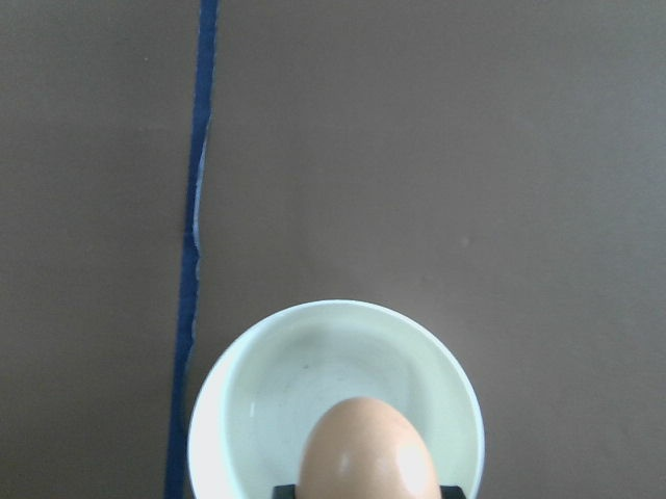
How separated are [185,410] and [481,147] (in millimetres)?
203

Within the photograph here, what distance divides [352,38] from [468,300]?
0.149 meters

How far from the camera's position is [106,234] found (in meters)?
0.255

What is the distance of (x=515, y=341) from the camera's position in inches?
9.52

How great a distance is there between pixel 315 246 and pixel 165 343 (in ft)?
0.302

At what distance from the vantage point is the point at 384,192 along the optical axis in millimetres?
249

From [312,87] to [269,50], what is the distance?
31 mm

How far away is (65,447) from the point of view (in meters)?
0.249

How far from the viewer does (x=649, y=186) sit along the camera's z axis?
24.3cm

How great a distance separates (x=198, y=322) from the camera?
0.250 metres

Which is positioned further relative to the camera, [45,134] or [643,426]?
[45,134]

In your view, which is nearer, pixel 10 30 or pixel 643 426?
pixel 643 426

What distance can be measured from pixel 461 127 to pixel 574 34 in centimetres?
7.6

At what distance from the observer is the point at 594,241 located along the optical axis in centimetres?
24.3

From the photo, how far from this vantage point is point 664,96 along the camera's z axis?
24.4cm

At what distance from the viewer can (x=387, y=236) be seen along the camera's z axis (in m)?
0.248

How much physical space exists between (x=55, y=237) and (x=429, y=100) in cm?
20.9

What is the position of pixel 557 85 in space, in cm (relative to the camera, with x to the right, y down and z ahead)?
(11.5, -8.5, 24.8)

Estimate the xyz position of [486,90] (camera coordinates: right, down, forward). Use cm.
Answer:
(7.9, -8.3, 24.9)

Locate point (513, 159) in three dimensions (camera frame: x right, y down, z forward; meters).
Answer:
(0.092, -0.047, 0.247)
